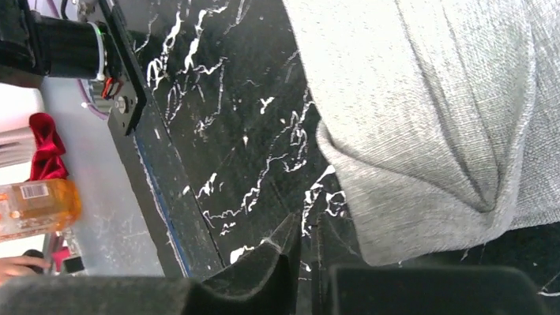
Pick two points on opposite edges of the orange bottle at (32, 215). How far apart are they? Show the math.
Physical size ~ 9.0 cm
Edges: (28, 181), (35, 235)
Size in the image = sqrt((35 - 28)**2 + (235 - 181)**2) = 54 px
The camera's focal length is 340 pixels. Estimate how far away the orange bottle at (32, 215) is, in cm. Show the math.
Depth = focal length * physical size / size in the image = 340 * 9.0 / 54 = 56.7 cm
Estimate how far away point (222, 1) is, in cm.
24.5
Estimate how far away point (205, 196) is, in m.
0.300
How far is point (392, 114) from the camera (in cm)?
14.9
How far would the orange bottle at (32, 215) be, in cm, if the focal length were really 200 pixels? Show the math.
Depth = focal length * physical size / size in the image = 200 * 9.0 / 54 = 33.3 cm
